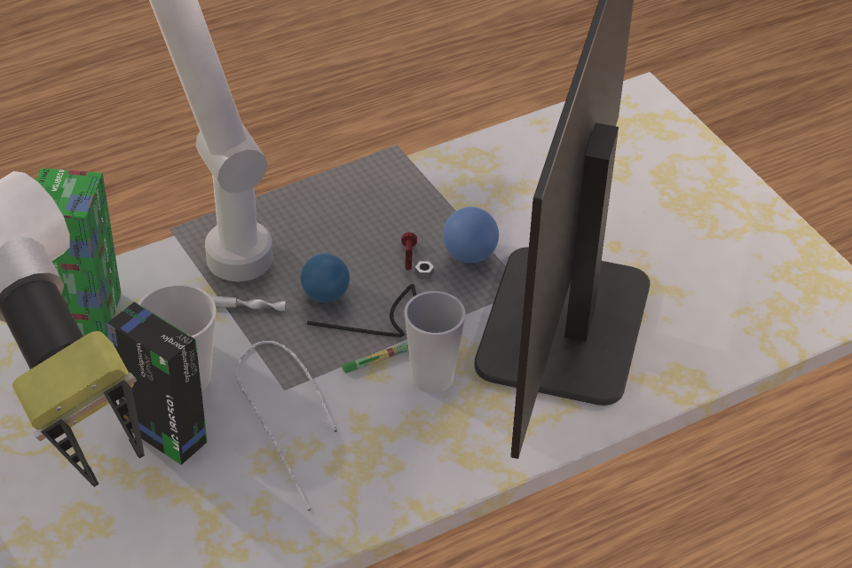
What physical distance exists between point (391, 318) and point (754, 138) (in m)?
1.54

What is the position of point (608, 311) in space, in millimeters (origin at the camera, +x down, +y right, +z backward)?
(31, 210, -1925)

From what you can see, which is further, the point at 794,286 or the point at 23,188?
the point at 794,286

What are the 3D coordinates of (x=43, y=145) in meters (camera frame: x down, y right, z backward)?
(-0.265, -0.733, -3.203)

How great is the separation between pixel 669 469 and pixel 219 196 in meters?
1.07

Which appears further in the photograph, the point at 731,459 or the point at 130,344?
the point at 731,459

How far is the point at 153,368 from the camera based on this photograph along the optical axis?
1.68 m

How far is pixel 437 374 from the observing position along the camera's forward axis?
1.82 m

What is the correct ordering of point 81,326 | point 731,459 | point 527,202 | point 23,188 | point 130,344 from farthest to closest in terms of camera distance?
point 731,459 → point 527,202 → point 81,326 → point 130,344 → point 23,188

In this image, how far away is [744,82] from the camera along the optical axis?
133.27 inches

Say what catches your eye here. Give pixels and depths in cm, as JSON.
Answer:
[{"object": "monitor", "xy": [571, 254], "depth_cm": 178.6}, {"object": "ball", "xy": [325, 278], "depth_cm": 189.9}]

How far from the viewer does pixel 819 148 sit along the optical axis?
10.638 feet

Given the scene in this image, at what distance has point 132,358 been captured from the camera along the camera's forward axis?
66.71 inches

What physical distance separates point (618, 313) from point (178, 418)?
0.53 metres

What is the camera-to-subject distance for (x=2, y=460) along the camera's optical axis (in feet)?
5.79

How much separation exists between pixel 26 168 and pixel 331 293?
1.43 meters

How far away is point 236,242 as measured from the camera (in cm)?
193.4

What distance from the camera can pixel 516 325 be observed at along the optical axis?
1.91 metres
